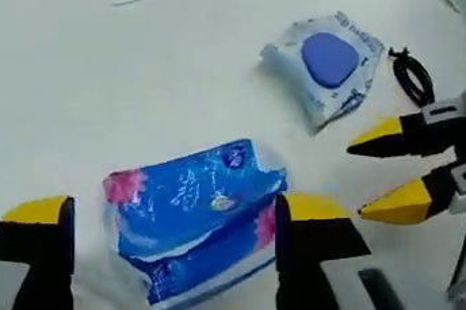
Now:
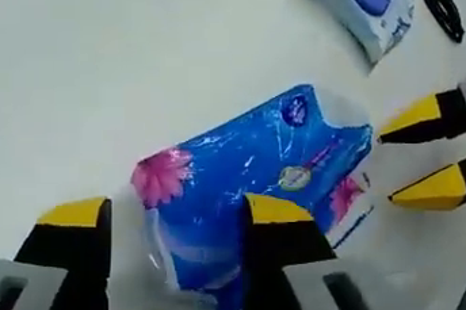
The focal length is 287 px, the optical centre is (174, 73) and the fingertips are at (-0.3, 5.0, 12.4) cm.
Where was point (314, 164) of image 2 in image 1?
[242, 196]
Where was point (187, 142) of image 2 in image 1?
[146, 168]
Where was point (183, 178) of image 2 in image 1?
[141, 191]
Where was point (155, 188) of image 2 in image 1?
[119, 192]
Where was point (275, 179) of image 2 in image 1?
[208, 202]
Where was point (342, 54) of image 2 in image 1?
[287, 119]
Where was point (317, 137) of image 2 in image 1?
[249, 178]
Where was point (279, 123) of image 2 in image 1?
[218, 164]
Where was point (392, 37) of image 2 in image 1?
[342, 106]
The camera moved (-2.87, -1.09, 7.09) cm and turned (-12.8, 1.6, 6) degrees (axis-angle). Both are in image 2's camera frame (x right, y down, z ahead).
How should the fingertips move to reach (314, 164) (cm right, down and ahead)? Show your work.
Same point in image 1: (242, 196)
Lens distortion: too large to triangulate
Depth ≈ 13.9 cm
Right of the camera ≈ 7.7 cm
Down from the camera ≈ 5.0 cm
Offset = (right, down, depth) - fingertips = (7.7, 5.0, 13.9) - (-0.3, 5.0, 12.4) = (8.0, 0.0, 1.5) cm
If I closed now, would that point be between the fingertips? no
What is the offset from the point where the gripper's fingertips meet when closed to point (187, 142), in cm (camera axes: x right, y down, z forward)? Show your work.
Same point in image 1: (146, 168)
Lens distortion: small
Corrected for the turn = (146, 168) rotated by (12.8, -1.6, -6) degrees = (146, 104)
Parallax in x = 146 - 187 = -41 px
Pixels from centre = 146 - 174 = -28 px
Depth = (focal length * move right - pixels from centre * move ahead) / parallax = (287 * (-2.87) - (-28) * 7.09) / (-41) = (-823.69 - (-198.52)) / (-41) = -625.17 / (-41) = 15.2 cm
Right of the camera = (x - centre x) * depth / focal length = (187 - 174) * 15.2 / 287 = 0.7 cm
Down from the camera = (y - centre y) * depth / focal length = (142 - 73) * 15.2 / 287 = 3.7 cm
Offset = (right, down, depth) - fingertips = (0.7, 3.7, 15.2) - (-0.3, 5.0, 12.4) = (1.0, -1.3, 2.8) cm
If I closed now, would that point be between the fingertips? no
